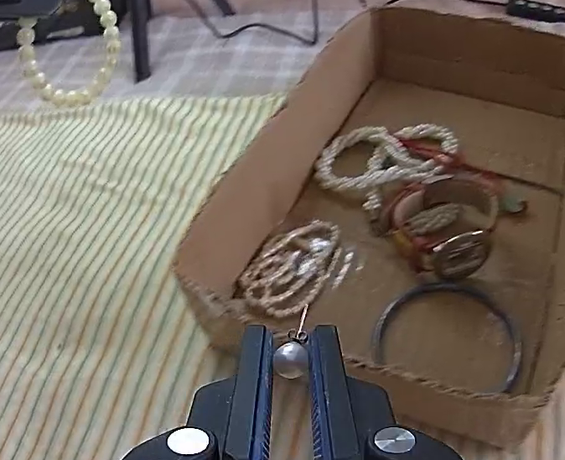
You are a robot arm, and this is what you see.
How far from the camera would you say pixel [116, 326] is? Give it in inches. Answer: 10.7 in
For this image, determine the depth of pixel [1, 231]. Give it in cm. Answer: 33.5 cm
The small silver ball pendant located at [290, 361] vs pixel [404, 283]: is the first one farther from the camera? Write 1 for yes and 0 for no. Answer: 0
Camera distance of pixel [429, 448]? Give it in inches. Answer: 3.1 in
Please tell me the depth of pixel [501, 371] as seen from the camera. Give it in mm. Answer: 217 mm
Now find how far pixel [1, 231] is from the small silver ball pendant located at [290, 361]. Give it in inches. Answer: 11.9 in
